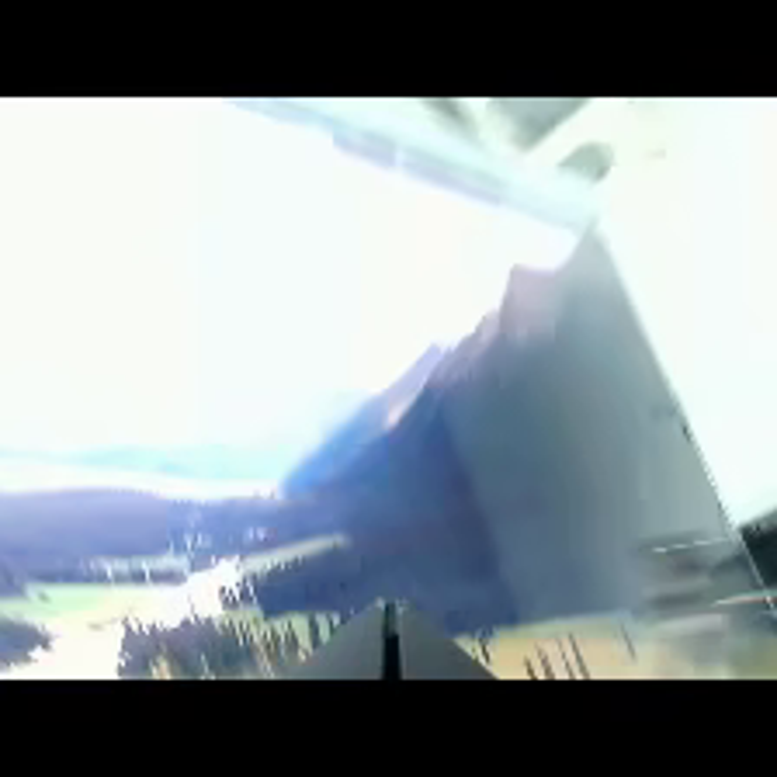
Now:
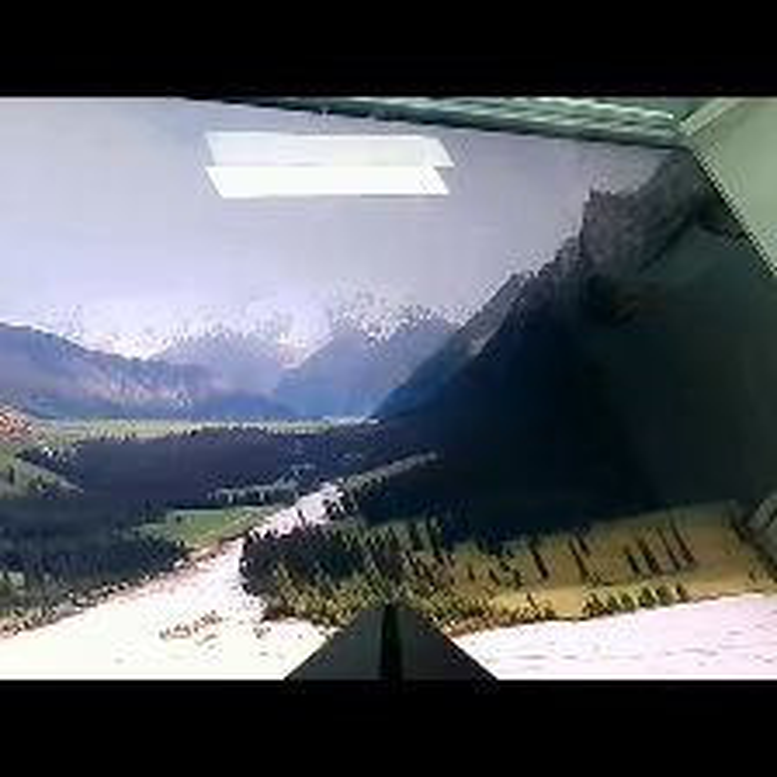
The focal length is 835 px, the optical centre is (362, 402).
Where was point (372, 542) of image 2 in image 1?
[268, 639]
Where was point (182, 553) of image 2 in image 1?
[43, 641]
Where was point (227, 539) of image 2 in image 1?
[102, 626]
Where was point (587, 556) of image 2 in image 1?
[482, 662]
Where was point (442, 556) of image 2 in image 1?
hidden
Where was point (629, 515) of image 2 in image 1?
[523, 617]
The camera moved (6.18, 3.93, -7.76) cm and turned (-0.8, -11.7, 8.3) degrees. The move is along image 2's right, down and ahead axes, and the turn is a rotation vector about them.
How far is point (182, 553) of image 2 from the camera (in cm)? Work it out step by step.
Match in image 1: (43, 641)
Lens distortion: small
Corrected for the turn = (43, 641) rotated by (0.8, 11.7, -8.3) degrees = (261, 646)
Shift in y = 646 - 553 = 93 px
Pixels from centre = 646 - 402 = 244 px
Depth = (focal length * move down - pixels from centre * move ahead) / shift = (835 * 3.93 - 244 * (-7.76)) / 93 = (3281.55 - (-1893.44)) / 93 = 5174.99 / 93 = 55.6 cm
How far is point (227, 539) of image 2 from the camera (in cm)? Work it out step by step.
Match in image 1: (102, 626)
Lens distortion: small
Corrected for the turn = (102, 626) rotated by (0.8, 11.7, -8.3) degrees = (313, 627)
Shift in y = 627 - 539 = 88 px
Pixels from centre = 627 - 402 = 225 px
Depth = (focal length * move down - pixels from centre * move ahead) / shift = (835 * 3.93 - 225 * (-7.76)) / 88 = (3281.55 - (-1746)) / 88 = 5027.55 / 88 = 57.1 cm
